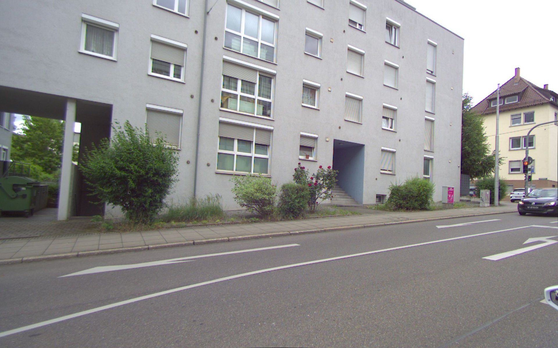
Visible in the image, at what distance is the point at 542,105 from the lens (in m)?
34.0

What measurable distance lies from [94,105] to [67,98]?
1811mm

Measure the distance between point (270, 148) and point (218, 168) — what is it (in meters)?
2.79

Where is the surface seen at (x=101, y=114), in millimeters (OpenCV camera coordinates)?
(-8625, -2825, 13719)

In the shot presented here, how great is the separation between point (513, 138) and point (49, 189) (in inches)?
1962

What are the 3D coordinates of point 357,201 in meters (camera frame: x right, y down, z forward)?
(4.66, 1.48, 17.53)

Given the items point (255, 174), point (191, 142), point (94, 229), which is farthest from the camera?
point (191, 142)

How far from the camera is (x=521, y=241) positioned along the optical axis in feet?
23.8

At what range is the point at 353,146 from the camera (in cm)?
1812

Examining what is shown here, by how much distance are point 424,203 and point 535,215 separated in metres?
4.71

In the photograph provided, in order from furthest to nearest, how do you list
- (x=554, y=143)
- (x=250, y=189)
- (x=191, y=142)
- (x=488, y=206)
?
(x=554, y=143) > (x=488, y=206) > (x=191, y=142) > (x=250, y=189)

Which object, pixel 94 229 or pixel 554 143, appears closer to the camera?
pixel 94 229

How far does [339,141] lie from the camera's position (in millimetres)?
17372

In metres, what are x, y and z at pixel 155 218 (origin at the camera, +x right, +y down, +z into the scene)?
(-4.15, 1.33, 9.41)

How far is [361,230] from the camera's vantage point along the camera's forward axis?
9.37 m

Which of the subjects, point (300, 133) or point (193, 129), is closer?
point (193, 129)

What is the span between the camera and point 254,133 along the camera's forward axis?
13912mm

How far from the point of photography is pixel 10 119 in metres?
29.0

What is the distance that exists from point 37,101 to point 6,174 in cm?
308

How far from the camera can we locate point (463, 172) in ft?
77.8

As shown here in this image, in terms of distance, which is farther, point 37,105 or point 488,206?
point 488,206

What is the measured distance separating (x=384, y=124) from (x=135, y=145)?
15556mm

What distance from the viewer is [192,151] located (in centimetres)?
1221
